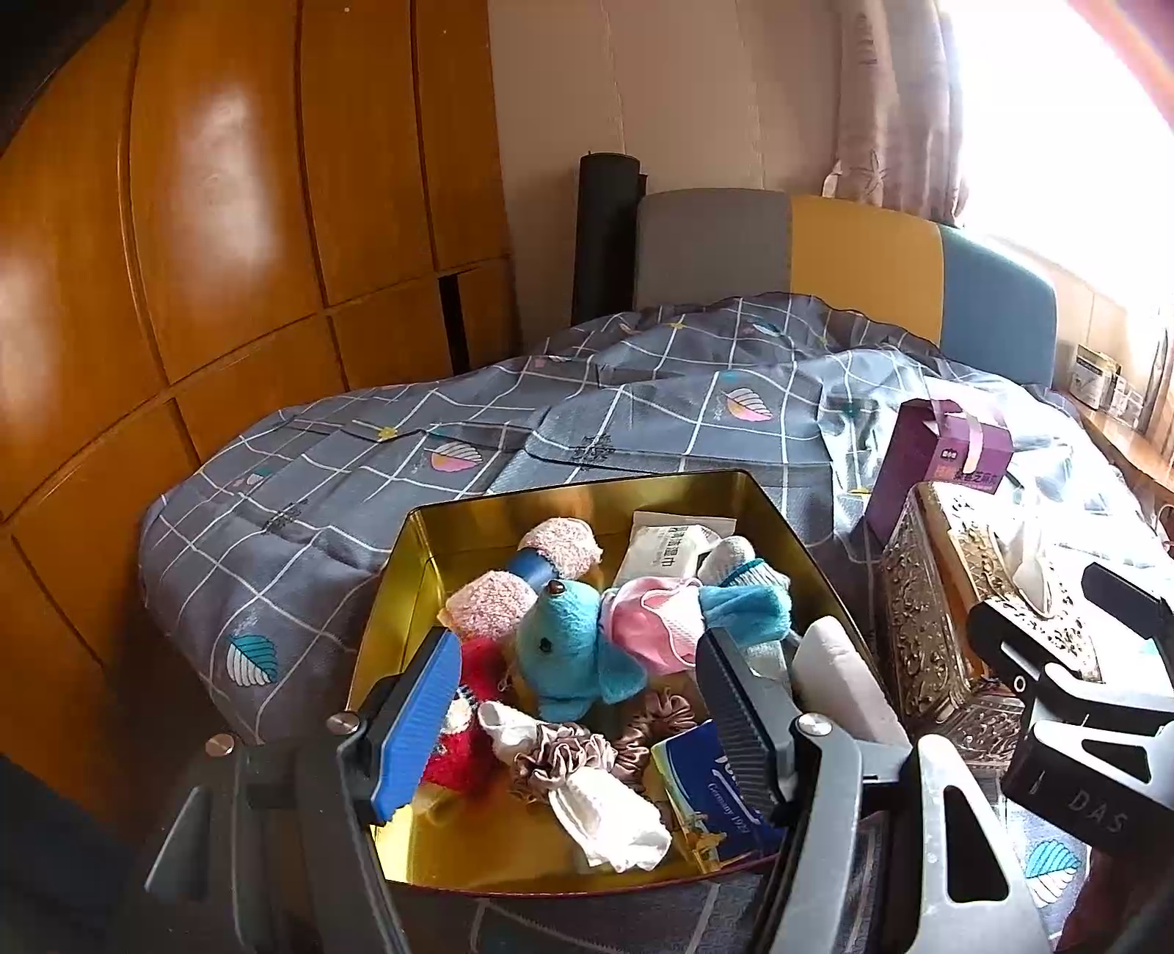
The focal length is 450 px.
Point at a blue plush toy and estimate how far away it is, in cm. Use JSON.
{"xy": [569, 664], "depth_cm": 22.2}
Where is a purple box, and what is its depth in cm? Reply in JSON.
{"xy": [939, 442], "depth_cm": 25.0}
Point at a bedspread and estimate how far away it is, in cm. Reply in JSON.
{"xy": [263, 558], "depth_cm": 38.6}
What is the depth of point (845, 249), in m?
0.753
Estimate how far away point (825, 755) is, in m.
0.061
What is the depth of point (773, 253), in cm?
83.5
